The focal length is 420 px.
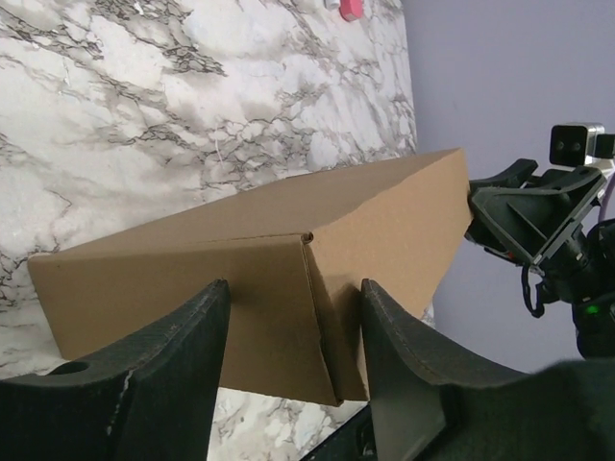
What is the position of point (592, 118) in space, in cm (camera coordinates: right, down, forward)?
(49.7, -19.5, 71.5)

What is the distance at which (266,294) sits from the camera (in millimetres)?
139

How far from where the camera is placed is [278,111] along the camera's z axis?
1.460 ft

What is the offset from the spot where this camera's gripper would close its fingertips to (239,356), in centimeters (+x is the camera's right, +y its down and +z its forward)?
(-2.0, 2.6, 0.5)

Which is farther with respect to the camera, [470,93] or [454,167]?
[470,93]

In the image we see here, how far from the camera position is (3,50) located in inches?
9.00

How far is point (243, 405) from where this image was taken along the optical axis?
1.170ft

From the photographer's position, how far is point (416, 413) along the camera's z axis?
0.065m

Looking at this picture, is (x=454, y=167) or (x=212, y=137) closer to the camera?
(x=454, y=167)

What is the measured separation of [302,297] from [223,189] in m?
0.248

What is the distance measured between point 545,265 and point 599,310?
0.235ft

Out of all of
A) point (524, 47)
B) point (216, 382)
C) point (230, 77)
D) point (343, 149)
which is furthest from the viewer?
point (524, 47)

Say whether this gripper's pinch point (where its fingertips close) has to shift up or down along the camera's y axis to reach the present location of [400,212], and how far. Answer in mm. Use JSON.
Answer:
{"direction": "up", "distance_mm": 29}

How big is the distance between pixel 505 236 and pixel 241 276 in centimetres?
28.9

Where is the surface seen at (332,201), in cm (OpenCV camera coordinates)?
(1.1, -1.3, 18.4)

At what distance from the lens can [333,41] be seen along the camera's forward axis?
0.572 meters

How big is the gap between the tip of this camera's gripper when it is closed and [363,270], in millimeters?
27

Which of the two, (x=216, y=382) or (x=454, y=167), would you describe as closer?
(x=216, y=382)

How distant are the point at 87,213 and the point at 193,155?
0.340 feet

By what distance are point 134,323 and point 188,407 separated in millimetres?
105

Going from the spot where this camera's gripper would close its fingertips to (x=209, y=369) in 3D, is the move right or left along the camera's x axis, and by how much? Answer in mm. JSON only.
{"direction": "left", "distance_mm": 21}

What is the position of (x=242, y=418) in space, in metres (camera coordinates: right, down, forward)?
(-0.056, 0.161, 0.354)

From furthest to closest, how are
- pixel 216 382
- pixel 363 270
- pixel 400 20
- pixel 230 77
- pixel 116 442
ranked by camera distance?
pixel 400 20 > pixel 230 77 > pixel 363 270 > pixel 216 382 > pixel 116 442

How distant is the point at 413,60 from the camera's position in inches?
34.87

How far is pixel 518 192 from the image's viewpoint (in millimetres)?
355

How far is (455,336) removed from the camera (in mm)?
844

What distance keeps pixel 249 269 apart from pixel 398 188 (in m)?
0.092
